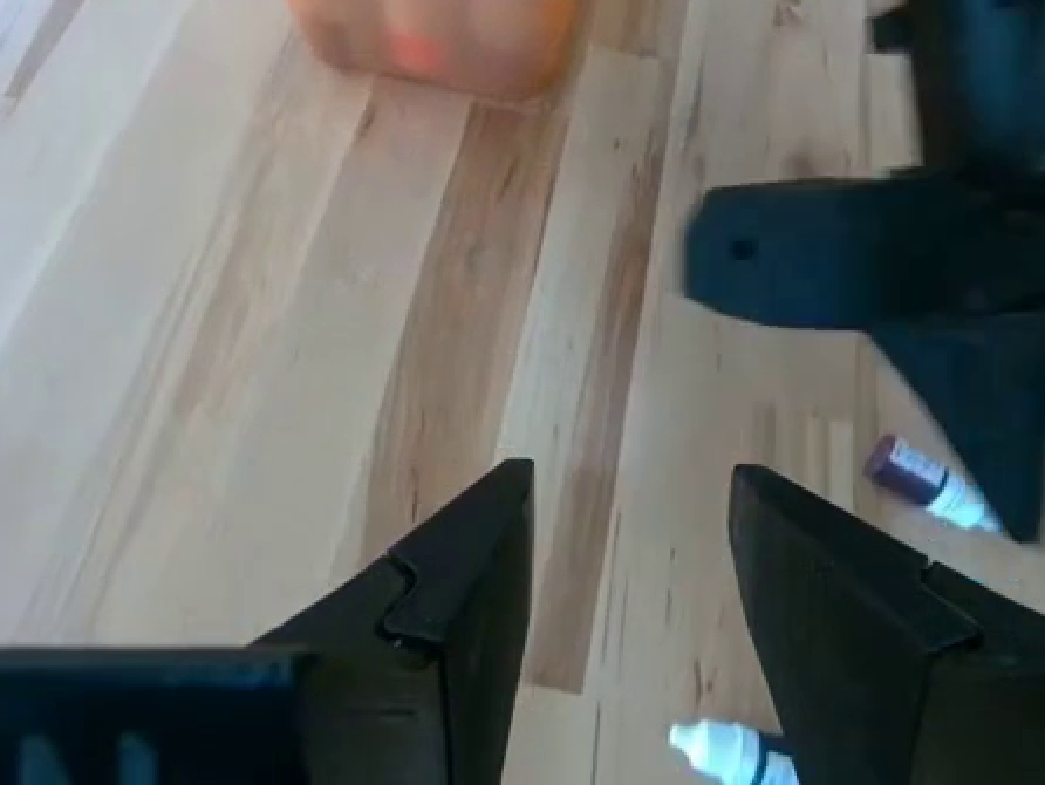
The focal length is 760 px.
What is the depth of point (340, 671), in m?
0.04
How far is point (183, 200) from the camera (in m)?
0.30
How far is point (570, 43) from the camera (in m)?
0.36
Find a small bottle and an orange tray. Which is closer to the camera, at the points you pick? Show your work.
Small bottle: at (903, 469), depth ≈ 27.1 cm
Orange tray: at (427, 22), depth ≈ 30.5 cm
Comparison: 27.1 < 30.5
Closer: small bottle
